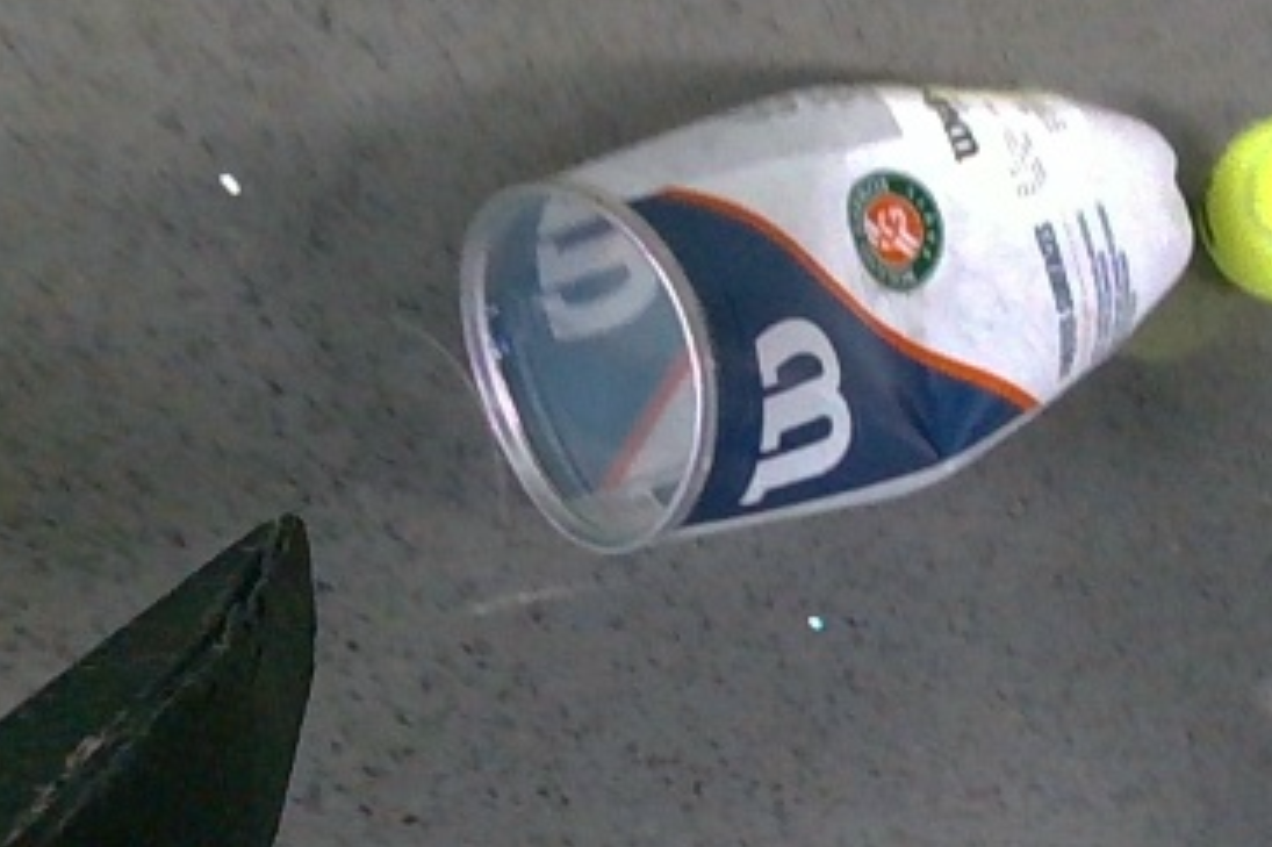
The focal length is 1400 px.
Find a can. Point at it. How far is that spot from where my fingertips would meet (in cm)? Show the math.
Where the fingertips would meet: at (862, 581), depth: about 10.2 cm
Can: at (792, 304), depth: about 28.0 cm
Ahead = object depth - fingertip depth = 28.0 - 10.2 = 17.8 cm
Right of the fingertips: about 0.2 cm
Down from the fingertips: about -1.8 cm
Straight-line distance = sqrt(ahead^2 + right^2 + down^2) = sqrt(17.8^2 + 0.2^2 + (-1.8)^2) = 17.9 cm
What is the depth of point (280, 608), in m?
0.09
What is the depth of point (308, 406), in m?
0.29
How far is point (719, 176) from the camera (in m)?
0.28
